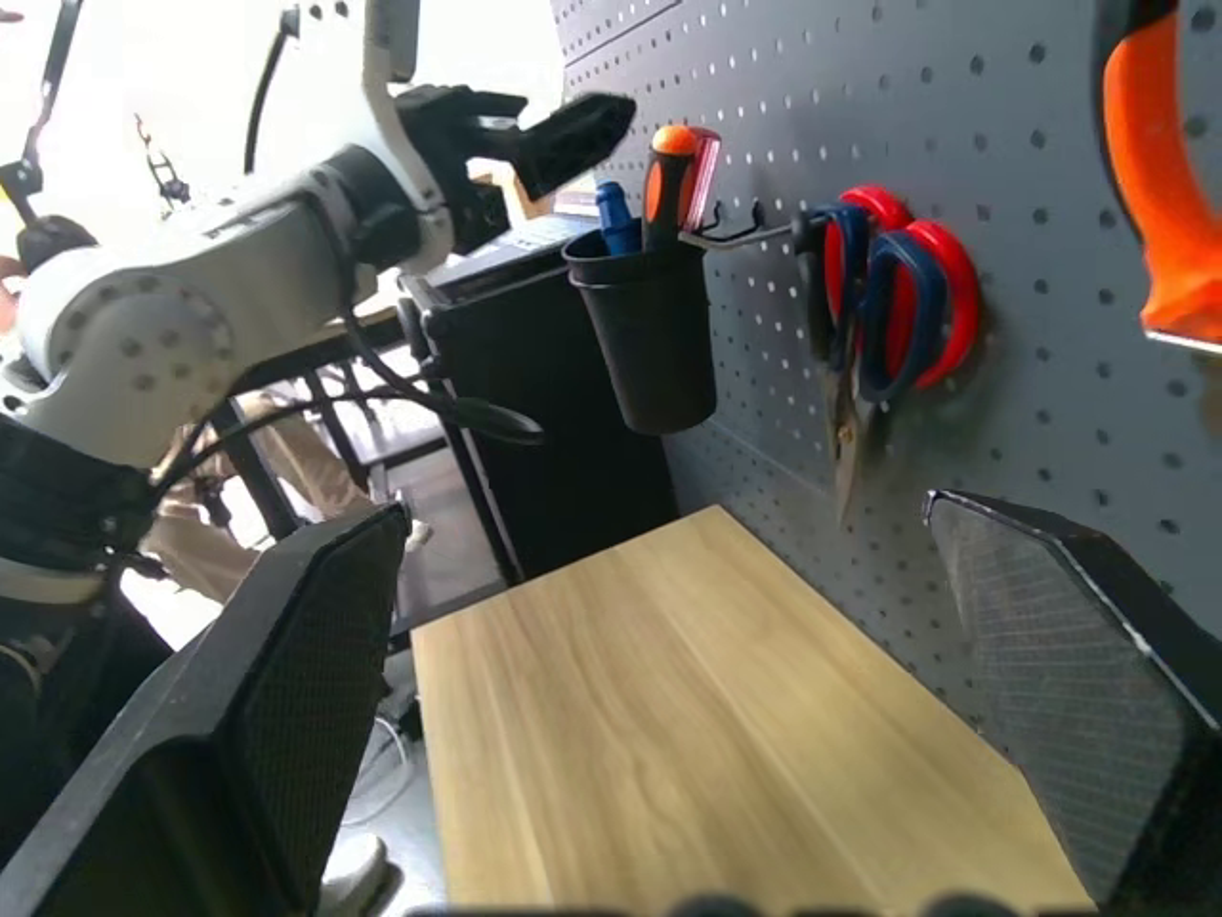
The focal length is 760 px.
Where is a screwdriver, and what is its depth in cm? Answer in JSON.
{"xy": [673, 151], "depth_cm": 37.6}
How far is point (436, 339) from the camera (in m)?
0.712
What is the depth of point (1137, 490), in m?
0.238
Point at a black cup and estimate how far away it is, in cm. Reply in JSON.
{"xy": [646, 297], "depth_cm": 40.3}
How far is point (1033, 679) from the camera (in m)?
0.081
